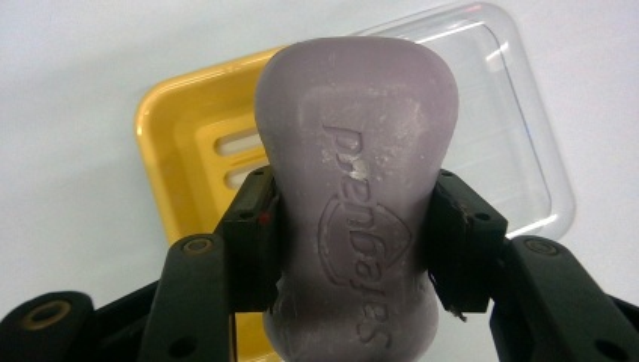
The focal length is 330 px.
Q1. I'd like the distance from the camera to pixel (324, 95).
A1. 2.7 inches

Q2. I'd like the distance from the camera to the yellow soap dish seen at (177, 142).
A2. 6.1 inches

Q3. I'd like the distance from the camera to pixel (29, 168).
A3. 6.7 inches

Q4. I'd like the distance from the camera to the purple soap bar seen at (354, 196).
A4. 2.8 inches

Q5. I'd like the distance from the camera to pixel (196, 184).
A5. 6.3 inches

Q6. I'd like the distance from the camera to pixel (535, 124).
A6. 7.2 inches

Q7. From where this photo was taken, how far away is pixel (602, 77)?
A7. 7.3 inches

